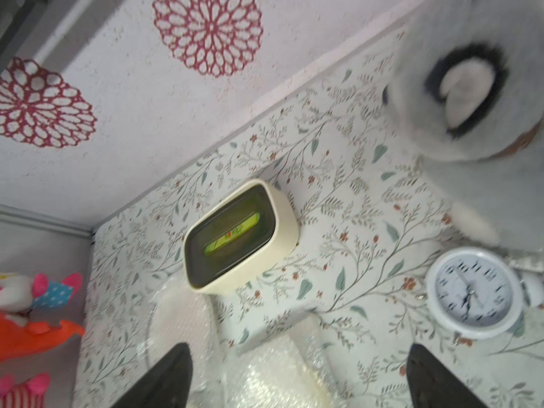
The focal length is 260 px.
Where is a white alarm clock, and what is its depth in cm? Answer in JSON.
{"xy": [475, 289], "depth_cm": 26.5}
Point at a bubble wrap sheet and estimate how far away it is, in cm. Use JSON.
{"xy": [288, 406], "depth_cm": 36.2}
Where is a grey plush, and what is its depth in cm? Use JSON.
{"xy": [542, 194], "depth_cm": 21.3}
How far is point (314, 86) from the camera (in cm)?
50.8
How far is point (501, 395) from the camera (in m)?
0.262
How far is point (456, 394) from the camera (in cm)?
7.0
